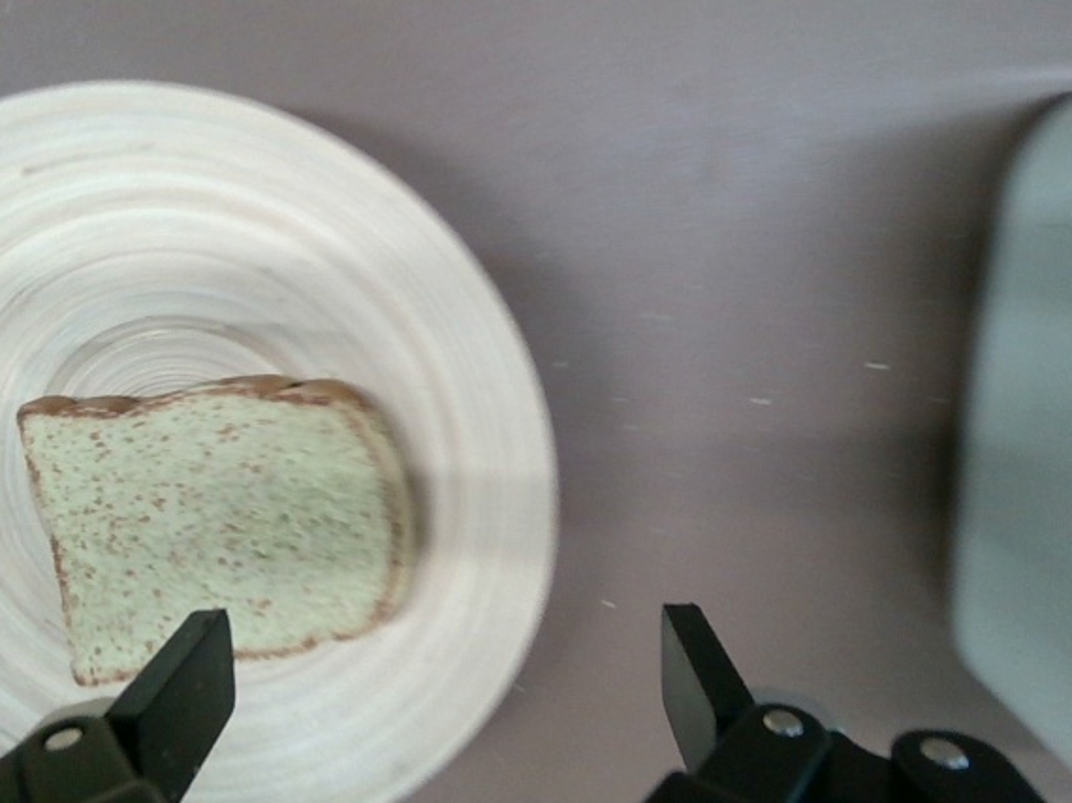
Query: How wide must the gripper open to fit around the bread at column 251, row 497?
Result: 14.7 centimeters
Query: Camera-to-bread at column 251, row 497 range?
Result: 28.4 centimeters
